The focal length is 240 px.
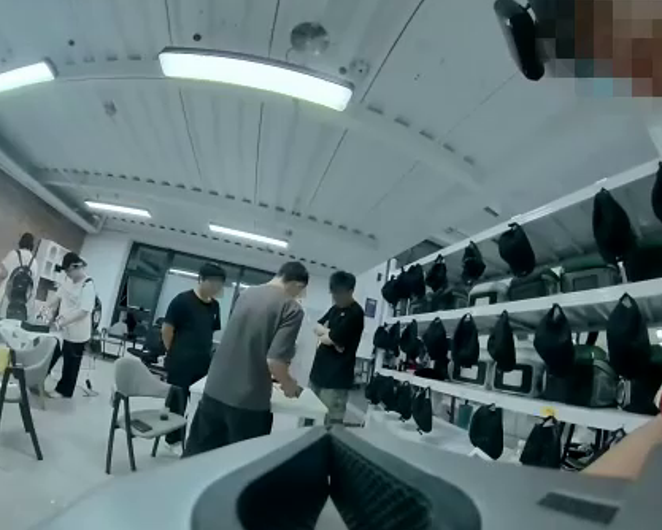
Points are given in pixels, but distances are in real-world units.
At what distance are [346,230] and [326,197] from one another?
2.711ft

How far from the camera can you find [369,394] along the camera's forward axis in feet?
5.552

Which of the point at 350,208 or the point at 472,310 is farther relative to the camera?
the point at 350,208

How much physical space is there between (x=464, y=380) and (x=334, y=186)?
2.319m

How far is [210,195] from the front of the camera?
318.3 cm

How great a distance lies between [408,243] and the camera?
10.671ft

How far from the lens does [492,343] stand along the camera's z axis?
2.962ft

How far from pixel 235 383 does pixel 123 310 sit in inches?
182.01

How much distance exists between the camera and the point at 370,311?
4893 mm

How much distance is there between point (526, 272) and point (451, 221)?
5.483 ft

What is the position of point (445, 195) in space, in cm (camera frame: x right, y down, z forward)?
(123.6, -78.2, 251.7)

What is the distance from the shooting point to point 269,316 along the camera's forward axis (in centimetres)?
109.6

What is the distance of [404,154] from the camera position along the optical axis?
6.990 feet

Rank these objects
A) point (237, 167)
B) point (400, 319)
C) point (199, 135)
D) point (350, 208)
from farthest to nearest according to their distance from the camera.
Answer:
point (350, 208), point (237, 167), point (199, 135), point (400, 319)

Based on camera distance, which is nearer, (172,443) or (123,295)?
(172,443)

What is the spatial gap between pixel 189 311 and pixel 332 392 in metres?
1.350

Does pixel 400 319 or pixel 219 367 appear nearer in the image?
pixel 219 367

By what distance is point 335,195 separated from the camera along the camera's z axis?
2.918 meters

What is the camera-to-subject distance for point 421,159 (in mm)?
1888

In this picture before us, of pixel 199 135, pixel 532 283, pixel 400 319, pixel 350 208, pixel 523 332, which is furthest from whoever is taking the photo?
pixel 350 208

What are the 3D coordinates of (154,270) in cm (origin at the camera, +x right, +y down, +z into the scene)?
(-350.2, -1.0, 416.2)

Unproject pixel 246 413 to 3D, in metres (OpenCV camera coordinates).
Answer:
(-0.402, 0.691, 0.952)

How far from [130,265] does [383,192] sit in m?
4.841
